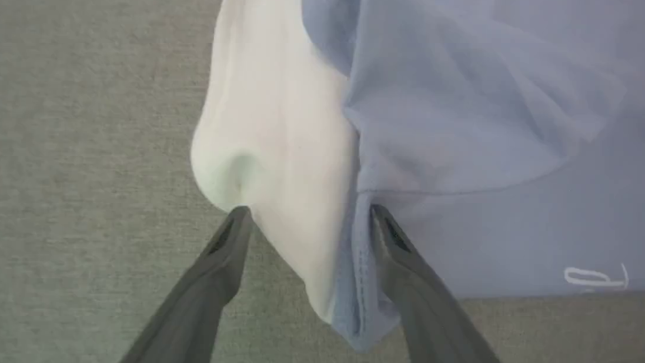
### Order point (x=515, y=81) and point (x=86, y=223) by distance to the camera: which is closest? Reply in plain English.
Going with point (x=86, y=223).

### Is point (x=477, y=342) less than 110 mm from the camera? Yes or no?
Yes.

### Need depth of point (x=504, y=318) from the camera. (Unit: millimeters) Reply in plain English.
Around 133 mm.

### Tell me the distance between the camera and point (x=163, y=145). (Unit: millimeters) Reply in plain English.
Roughly 124 mm from the viewpoint.

### Is point (x=548, y=76) less than 95 mm away from where the picture was taken? Yes or no?
No.

### 80 mm — is point (x=575, y=352) closer than that to the camera? Yes or no?
No.

